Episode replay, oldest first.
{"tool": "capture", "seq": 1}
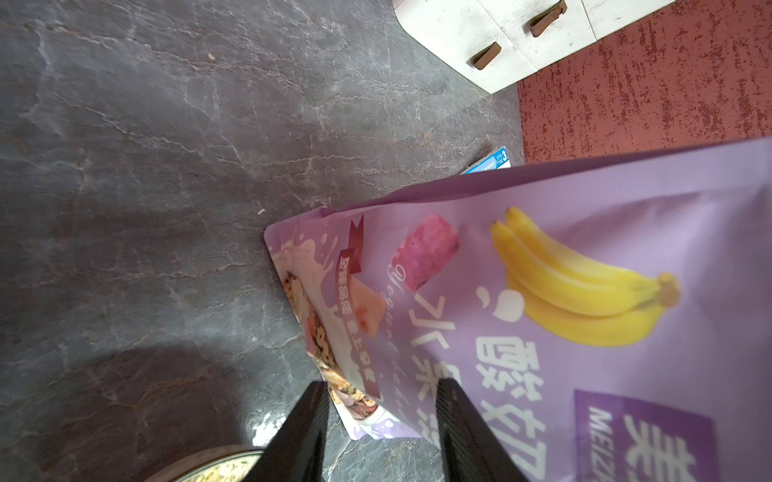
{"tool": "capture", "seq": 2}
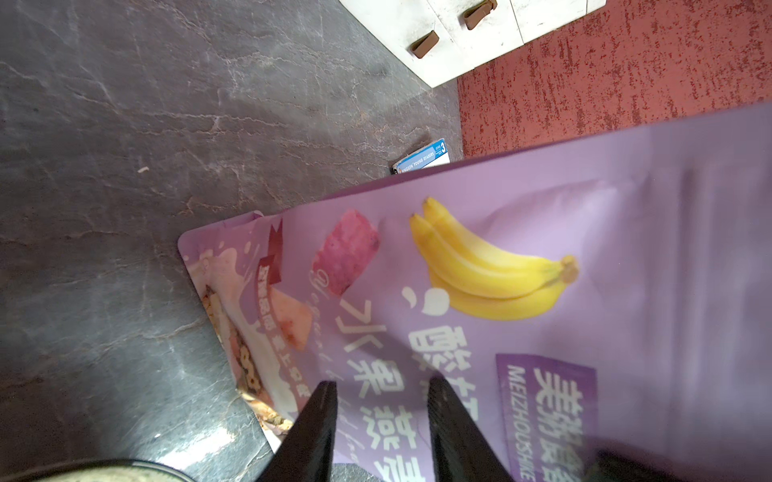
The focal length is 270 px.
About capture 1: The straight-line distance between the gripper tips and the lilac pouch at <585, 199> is 0.083m.
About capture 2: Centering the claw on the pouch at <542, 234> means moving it 0.041m right and 0.057m up.
